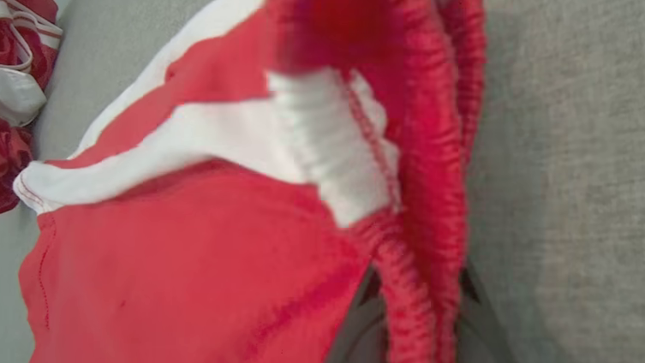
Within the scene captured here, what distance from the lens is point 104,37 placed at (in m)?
0.283

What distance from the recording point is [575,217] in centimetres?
7.1

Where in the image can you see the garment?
(198, 276)

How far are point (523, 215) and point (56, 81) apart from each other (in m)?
0.359

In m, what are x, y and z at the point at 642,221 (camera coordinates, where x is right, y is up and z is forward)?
(0.054, -0.007, 0.062)

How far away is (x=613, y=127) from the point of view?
0.068 metres

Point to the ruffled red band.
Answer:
(421,285)

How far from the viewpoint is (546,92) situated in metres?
0.078

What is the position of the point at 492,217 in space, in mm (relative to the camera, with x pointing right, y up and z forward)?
(35, -7, 83)

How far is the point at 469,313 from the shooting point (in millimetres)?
69

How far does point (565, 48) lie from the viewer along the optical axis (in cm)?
7.6

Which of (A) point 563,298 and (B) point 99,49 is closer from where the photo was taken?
(A) point 563,298

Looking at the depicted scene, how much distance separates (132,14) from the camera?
0.842 ft

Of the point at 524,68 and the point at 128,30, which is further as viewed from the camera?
the point at 128,30

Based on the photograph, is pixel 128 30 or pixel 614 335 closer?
pixel 614 335

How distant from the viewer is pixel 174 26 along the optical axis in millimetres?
208

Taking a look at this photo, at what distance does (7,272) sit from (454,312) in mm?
404
